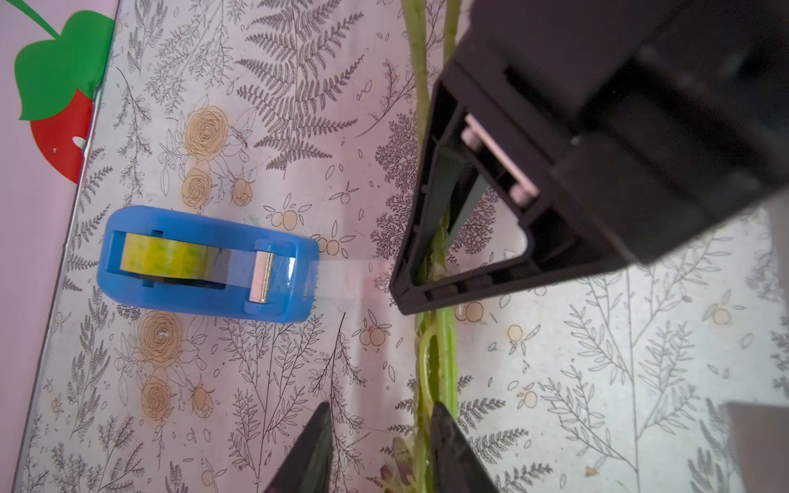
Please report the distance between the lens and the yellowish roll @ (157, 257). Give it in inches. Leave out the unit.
5.5
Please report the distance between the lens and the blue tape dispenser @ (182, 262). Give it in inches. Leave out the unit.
5.7
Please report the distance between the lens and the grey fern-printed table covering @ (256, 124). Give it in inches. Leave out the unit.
7.7
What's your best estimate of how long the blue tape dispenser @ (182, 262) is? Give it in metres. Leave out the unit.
0.120
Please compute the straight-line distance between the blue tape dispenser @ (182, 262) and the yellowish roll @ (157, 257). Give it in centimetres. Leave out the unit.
1.1
